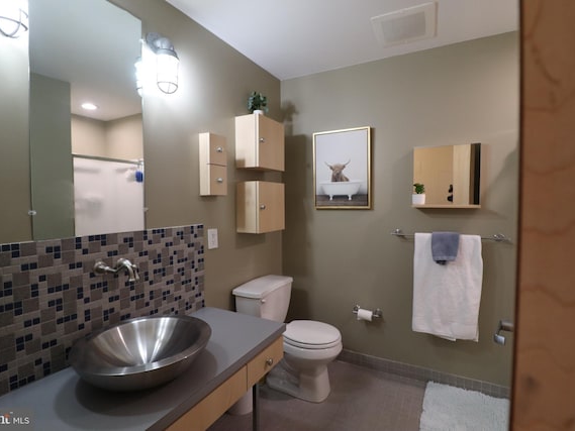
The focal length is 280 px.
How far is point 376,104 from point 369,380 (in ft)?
7.24

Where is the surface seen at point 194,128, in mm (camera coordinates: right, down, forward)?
(-575, -537, 1755)

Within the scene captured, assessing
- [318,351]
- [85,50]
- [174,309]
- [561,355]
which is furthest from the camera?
[318,351]

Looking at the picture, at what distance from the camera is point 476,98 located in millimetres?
1999

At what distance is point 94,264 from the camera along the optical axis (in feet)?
4.07

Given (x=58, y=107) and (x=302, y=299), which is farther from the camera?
(x=302, y=299)

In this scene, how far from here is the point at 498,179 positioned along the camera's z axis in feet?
6.37

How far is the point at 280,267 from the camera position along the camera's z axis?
107 inches

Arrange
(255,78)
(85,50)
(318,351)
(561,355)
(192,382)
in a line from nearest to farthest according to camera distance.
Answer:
(561,355) < (192,382) < (85,50) < (318,351) < (255,78)

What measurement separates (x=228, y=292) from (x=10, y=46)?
164cm

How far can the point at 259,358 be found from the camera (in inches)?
50.9

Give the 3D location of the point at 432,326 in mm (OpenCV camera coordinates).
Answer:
(1048, 806, 2063)

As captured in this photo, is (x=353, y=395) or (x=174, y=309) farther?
(x=353, y=395)

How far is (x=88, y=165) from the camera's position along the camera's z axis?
4.11 feet

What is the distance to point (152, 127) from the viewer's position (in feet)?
4.90

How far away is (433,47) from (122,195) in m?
2.32

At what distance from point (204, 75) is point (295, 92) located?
3.32ft

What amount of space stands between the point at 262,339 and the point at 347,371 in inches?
54.9

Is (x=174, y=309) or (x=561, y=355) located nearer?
(x=561, y=355)

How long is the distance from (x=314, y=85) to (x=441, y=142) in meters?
1.16

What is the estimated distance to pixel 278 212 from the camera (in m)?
2.31

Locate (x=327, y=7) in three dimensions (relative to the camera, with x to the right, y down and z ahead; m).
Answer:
(0.24, -1.21, 1.66)

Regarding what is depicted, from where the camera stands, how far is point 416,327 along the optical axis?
2.10m
